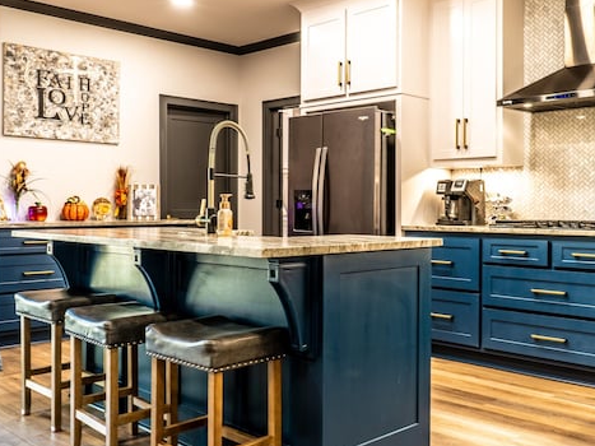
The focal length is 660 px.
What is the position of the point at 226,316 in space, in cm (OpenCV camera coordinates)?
(-28, 37, 263)

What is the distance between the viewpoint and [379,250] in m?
2.40

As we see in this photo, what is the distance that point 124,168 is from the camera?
609 cm

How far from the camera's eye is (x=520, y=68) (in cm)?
456

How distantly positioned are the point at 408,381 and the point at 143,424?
4.25 ft

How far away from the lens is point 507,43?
4414mm

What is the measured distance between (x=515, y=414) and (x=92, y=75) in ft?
14.8

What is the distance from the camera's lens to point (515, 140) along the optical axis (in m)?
4.51

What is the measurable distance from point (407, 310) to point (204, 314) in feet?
2.75

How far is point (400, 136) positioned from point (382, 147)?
0.15 meters

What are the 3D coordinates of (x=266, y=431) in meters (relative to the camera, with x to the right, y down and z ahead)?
(-0.11, 0.77, 2.48)

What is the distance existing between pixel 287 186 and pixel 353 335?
9.81 feet

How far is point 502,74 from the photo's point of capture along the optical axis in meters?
4.38

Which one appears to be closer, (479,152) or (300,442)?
(300,442)

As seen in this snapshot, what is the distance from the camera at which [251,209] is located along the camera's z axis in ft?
22.5

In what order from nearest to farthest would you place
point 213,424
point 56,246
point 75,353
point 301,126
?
point 213,424 < point 75,353 < point 56,246 < point 301,126

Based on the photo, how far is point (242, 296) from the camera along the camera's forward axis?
2556 mm

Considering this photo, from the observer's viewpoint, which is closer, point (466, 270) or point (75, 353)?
point (75, 353)

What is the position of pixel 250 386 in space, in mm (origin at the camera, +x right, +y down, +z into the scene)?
(-178, 625, 2547)

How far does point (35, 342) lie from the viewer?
5.14m

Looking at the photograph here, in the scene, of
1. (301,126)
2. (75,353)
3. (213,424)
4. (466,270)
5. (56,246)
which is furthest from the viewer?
(301,126)

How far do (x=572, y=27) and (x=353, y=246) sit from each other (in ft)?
9.03

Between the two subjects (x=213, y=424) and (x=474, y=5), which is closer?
(x=213, y=424)
